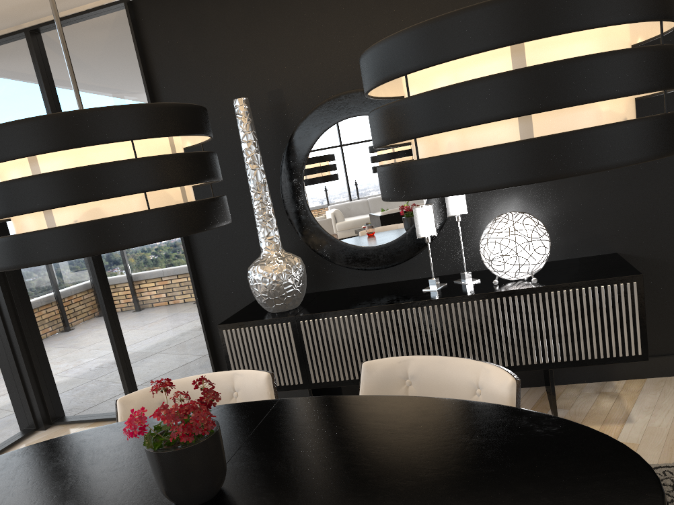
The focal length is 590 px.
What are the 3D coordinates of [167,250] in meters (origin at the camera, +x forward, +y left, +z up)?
(4.04, 1.15, 0.01)

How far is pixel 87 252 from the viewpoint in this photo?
1.11m

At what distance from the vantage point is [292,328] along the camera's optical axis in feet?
10.8

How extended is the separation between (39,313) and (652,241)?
13.6 ft

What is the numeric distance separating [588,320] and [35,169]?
2563mm

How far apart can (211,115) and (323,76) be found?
0.75 m

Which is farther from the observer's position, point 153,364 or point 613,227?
point 153,364

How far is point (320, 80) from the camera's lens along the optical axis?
11.9ft

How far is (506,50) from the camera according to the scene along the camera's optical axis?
0.93 m

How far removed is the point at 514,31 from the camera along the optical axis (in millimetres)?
857

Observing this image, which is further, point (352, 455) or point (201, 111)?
point (352, 455)

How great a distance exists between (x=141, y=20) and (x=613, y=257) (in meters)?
3.14

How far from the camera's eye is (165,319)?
4143mm

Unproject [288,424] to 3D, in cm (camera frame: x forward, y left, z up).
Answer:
(178, 15, -53)

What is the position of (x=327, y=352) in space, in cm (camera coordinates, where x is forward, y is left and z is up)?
(325, 5, -55)

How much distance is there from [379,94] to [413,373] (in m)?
1.13

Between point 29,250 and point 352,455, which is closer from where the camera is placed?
point 29,250

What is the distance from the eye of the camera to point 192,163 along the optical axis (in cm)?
124

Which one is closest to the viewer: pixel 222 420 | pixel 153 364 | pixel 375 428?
pixel 375 428

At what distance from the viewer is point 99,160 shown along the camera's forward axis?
1.17m

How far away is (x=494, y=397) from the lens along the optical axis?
179 cm

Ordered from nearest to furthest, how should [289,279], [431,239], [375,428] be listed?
1. [375,428]
2. [289,279]
3. [431,239]

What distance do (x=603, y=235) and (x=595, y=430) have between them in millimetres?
2225
